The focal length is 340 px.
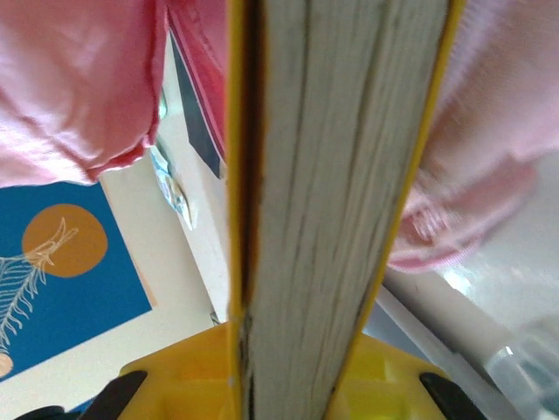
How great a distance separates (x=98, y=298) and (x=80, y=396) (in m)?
0.214

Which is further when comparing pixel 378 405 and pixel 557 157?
pixel 557 157

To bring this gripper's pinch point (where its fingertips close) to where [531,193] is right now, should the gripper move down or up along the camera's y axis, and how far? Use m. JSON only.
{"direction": "up", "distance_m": 0.041}

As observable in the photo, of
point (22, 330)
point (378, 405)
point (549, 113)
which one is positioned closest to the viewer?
point (378, 405)

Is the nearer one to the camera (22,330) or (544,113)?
(544,113)

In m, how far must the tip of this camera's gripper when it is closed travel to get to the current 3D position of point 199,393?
0.038

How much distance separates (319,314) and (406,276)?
0.187m

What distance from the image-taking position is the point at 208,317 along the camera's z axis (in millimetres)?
887

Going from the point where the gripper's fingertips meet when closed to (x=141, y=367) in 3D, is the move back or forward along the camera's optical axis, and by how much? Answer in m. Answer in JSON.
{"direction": "back", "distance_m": 0.028}

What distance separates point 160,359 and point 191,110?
422 mm

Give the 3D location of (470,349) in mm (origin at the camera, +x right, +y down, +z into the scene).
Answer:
(114, 83, 202)

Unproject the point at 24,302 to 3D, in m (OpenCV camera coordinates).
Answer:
(-0.531, 0.193, 0.711)

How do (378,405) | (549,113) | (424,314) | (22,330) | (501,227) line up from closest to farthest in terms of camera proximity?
(378,405) < (549,113) < (501,227) < (424,314) < (22,330)

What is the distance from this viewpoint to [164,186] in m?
0.755

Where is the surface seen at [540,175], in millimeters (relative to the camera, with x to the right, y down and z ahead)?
(108, -14, 140)

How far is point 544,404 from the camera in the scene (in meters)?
0.158

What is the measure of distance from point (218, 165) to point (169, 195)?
380mm

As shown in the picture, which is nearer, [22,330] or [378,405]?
[378,405]

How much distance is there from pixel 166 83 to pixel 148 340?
0.603 meters

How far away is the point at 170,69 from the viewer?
19.05 inches

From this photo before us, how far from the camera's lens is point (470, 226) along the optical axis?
0.174m

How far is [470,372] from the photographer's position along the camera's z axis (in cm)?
19.5

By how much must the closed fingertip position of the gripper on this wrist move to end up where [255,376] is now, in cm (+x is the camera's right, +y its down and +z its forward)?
(-0.5, -0.5, -3.6)

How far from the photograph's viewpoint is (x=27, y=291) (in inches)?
28.13

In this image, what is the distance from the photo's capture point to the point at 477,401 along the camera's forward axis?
18.2 centimetres

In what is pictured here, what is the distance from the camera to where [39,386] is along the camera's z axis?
0.717 meters
